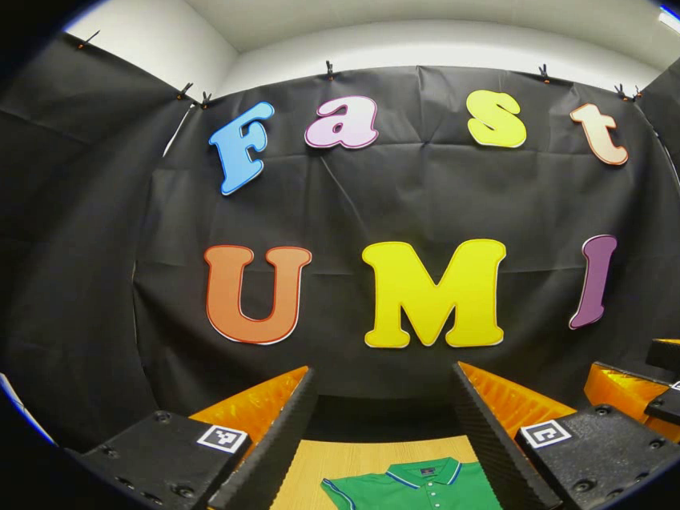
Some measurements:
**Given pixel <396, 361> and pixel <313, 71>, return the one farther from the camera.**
pixel <313, 71>

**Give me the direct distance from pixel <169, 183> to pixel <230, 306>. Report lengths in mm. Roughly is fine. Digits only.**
422

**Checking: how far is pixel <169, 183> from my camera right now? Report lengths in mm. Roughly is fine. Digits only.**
574

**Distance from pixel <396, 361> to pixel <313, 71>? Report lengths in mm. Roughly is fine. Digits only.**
906

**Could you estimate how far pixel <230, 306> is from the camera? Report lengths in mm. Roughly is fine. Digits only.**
538

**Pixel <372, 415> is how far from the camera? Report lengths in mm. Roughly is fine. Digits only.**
484

